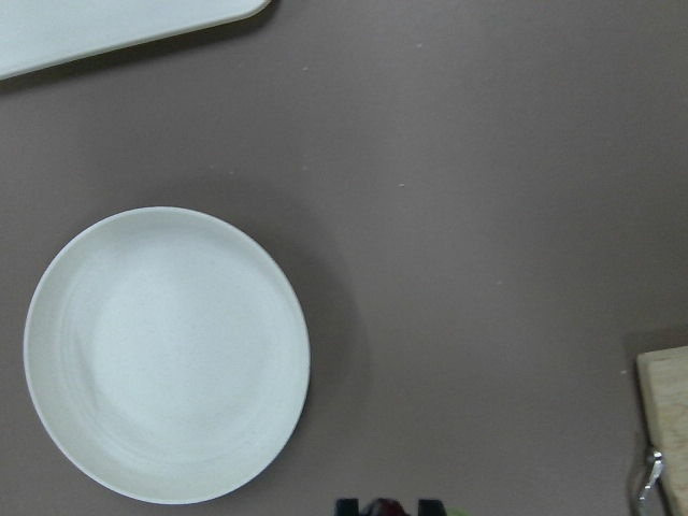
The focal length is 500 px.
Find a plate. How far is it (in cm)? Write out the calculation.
Pixel: (168, 354)
Endpoints: (23, 356), (310, 356)
Apparent span = 310 - 23 = 287 px
Real span ≈ 20.4 cm
Depth = focal length * real span / apparent span = 500 * 20.4 / 287 = 35.5 cm
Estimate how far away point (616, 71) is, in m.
0.322
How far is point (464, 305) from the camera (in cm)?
33.6
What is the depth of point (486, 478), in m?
0.337
